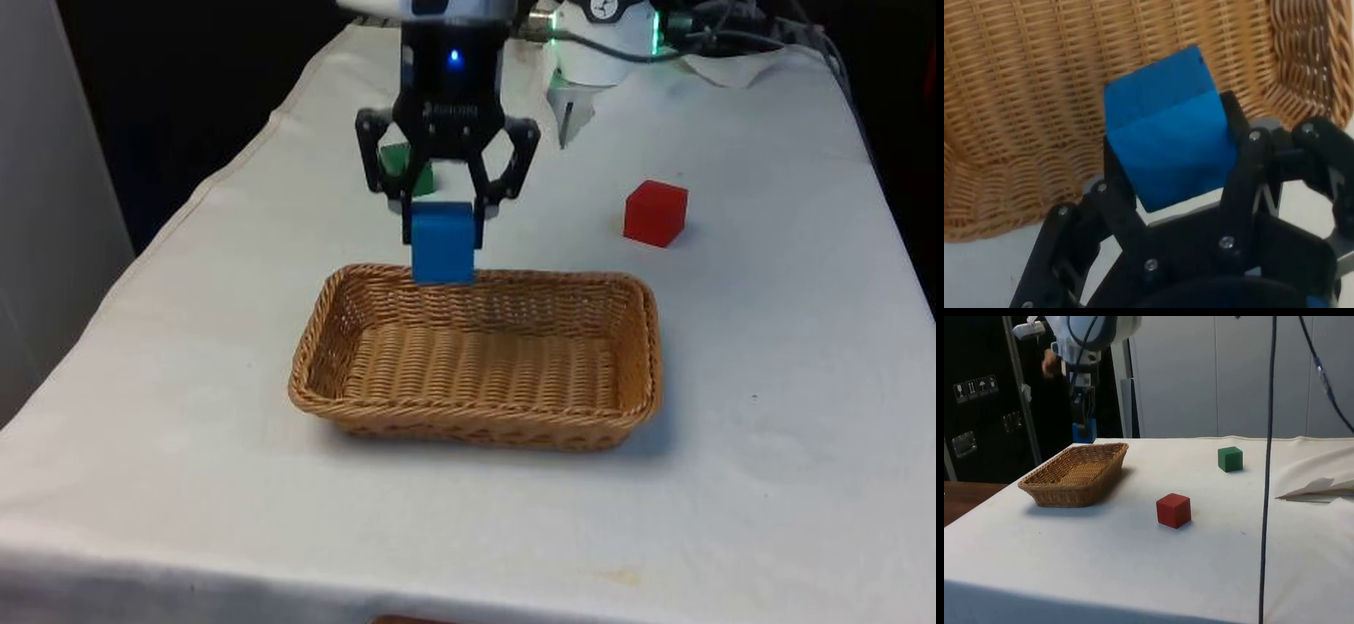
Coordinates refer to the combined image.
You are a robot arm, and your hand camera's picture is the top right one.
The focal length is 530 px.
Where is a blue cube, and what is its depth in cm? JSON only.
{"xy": [1171, 150], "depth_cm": 19.9}
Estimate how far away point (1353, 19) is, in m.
0.364
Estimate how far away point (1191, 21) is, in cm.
34.9
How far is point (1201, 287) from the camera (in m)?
0.122
